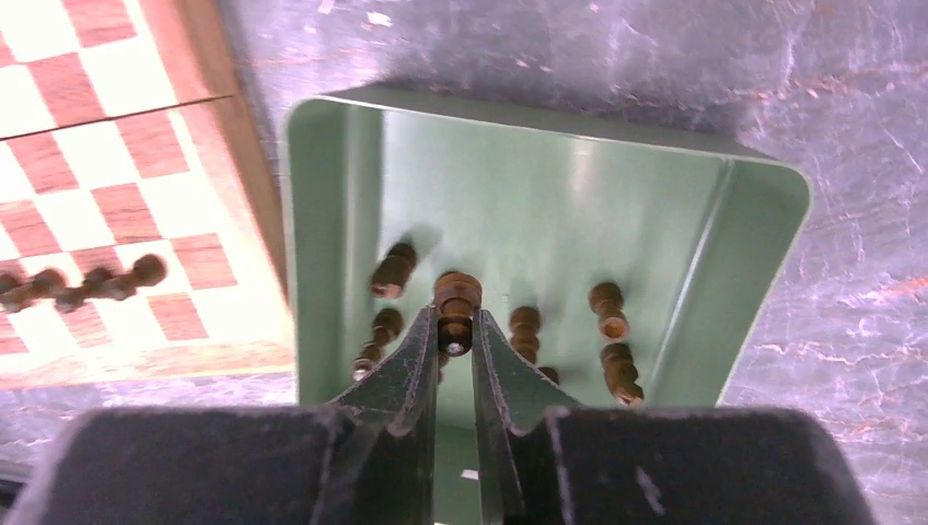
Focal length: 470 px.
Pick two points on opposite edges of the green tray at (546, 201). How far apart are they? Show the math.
Real size ≈ 18.3 cm
Opposite edges: (288, 245), (788, 248)
Size in the image = √((788 − 288)² + (248 − 245)²) = 500 px
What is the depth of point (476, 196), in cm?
22.7
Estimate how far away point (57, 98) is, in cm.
20.8
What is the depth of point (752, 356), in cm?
24.5
